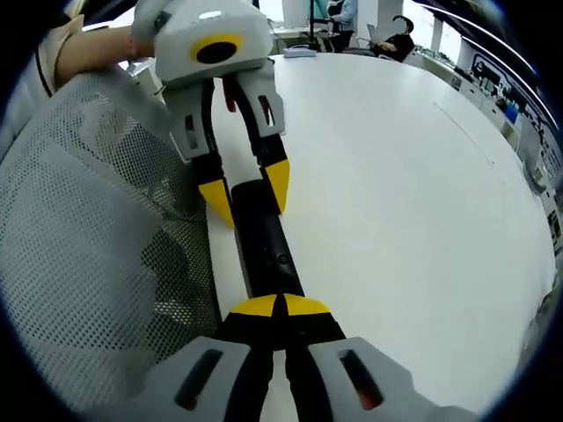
Between the spot at (247, 57) and the spot at (226, 173), the one more in the foreground is the spot at (247, 57).
From the look of it, the spot at (384, 336) is 11 centimeters from the camera.
The distance from the camera to the spot at (322, 87) is 32 centimeters.
Of the spot at (221, 266) and the spot at (430, 163), the camera is closer to the spot at (221, 266).
The camera sees the spot at (365, 238) at a depth of 16 centimeters.
The distance of the spot at (221, 266) from the spot at (384, 336) is about 16 centimeters.
